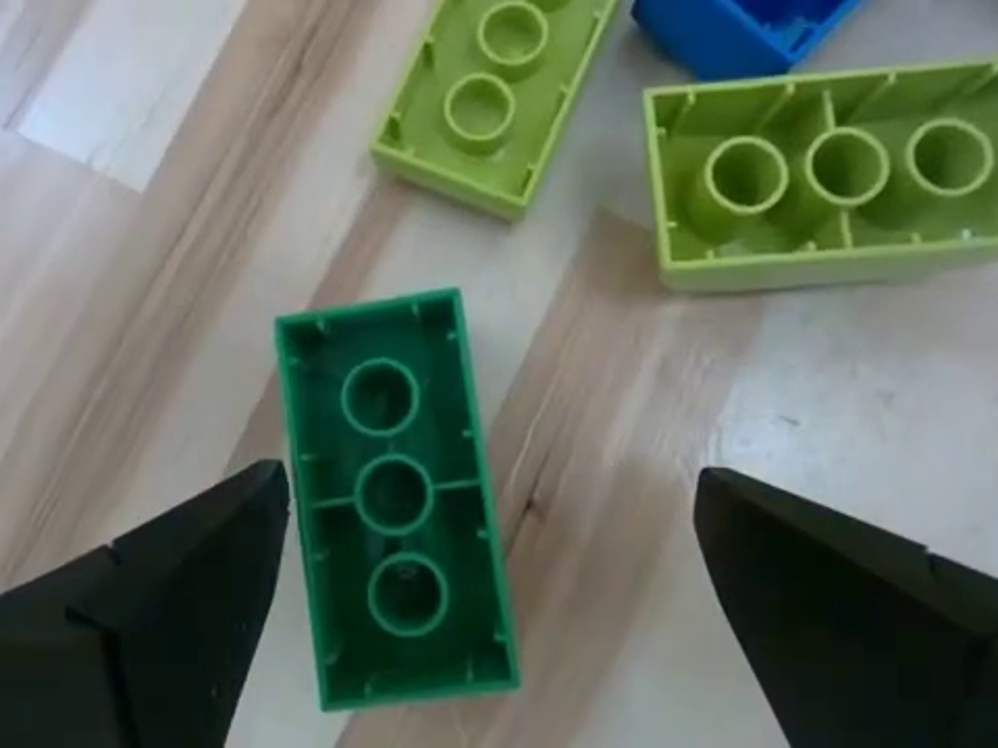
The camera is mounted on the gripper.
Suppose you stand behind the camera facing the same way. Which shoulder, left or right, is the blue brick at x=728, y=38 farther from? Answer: left
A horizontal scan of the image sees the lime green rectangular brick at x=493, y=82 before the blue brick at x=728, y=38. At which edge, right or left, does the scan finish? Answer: right
